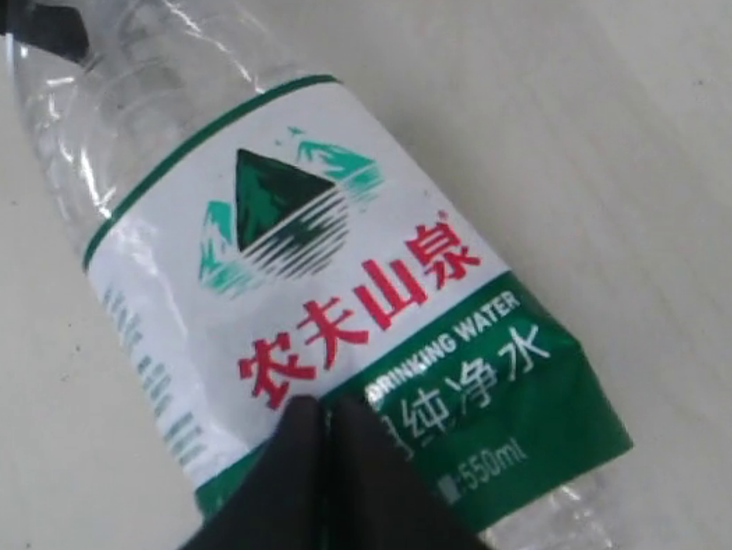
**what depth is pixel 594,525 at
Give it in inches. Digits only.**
5.3

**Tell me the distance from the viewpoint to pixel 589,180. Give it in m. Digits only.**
0.135

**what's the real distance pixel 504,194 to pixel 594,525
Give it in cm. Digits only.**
6.6

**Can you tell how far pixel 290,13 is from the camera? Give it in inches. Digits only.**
6.2

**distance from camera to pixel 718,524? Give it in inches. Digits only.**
5.0

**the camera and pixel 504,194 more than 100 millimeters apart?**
Yes.

